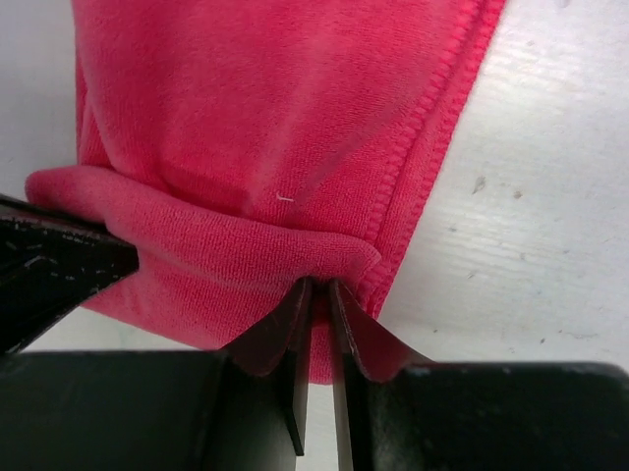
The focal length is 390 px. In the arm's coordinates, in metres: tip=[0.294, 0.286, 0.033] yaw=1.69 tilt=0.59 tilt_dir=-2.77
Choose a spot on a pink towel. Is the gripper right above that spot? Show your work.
Pink towel: at (262, 139)
Going straight down, the gripper lands at: (318, 288)
Gap right in the picture ≈ -0.022 m
Gap up in the picture ≈ 0.055 m
Picture right, in the arm's axes = (cos(yaw), sin(yaw)) = (cos(1.69), sin(1.69)) = (-0.119, 0.993)
Picture up, in the arm's axes = (-sin(yaw), cos(yaw)) = (-0.993, -0.119)
Move = gap right × picture right + gap up × picture up = -0.022 × (-0.119, 0.993) + 0.055 × (-0.993, -0.119) = (-0.052, -0.028) m
Goal = tip + move = (0.294, 0.286) + (-0.052, -0.028) = (0.242, 0.258) m
Length of the move = √((-0.052)² + (-0.028)²) = 0.059 m
Lined up (within 0.02 m)? 0.059 ≥ 0.02, so no
